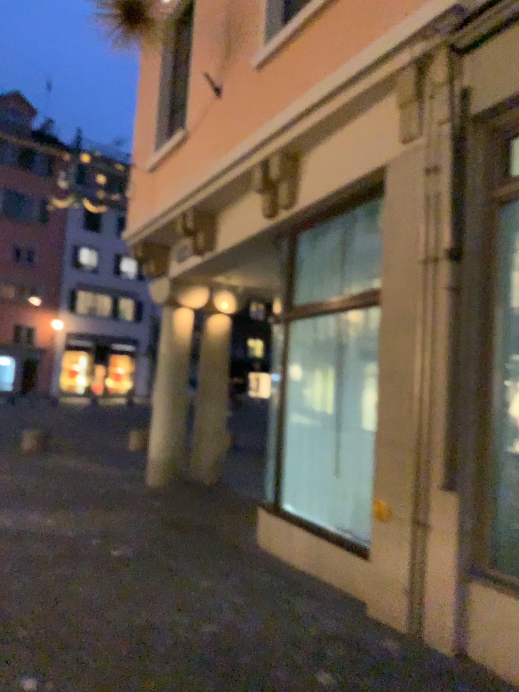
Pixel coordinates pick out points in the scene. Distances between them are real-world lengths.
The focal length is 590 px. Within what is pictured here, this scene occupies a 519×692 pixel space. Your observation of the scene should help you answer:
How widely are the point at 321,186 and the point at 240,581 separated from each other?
9.78 ft

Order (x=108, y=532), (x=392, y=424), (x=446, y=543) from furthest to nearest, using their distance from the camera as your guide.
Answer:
1. (x=108, y=532)
2. (x=392, y=424)
3. (x=446, y=543)

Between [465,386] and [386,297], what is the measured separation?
785mm

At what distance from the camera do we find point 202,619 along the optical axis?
3.33 meters

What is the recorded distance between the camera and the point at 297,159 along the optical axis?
4.88 m

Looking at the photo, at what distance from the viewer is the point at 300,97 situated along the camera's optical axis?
4.48m

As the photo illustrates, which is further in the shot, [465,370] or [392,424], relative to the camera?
[392,424]

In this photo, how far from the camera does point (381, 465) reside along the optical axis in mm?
3559

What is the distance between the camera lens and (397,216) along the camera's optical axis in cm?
366

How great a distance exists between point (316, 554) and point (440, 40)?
346 cm

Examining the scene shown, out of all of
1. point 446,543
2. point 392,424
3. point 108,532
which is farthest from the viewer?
point 108,532

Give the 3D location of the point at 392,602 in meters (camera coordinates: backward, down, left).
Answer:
(-3.37, 1.52, -0.77)

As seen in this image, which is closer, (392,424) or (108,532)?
(392,424)

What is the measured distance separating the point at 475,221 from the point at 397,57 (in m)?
1.25

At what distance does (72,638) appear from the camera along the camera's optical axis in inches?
119

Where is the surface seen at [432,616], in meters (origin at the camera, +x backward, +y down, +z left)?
(-3.12, 1.48, -0.93)

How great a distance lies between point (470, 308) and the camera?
3.17 meters

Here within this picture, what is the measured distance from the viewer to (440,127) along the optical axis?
336cm

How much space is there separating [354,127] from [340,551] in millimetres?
2997

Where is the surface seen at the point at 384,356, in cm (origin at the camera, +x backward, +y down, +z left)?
(-362, 11, -77)

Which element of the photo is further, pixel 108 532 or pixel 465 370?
pixel 108 532

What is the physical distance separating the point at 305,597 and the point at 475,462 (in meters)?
1.48

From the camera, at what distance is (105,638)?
3023 mm
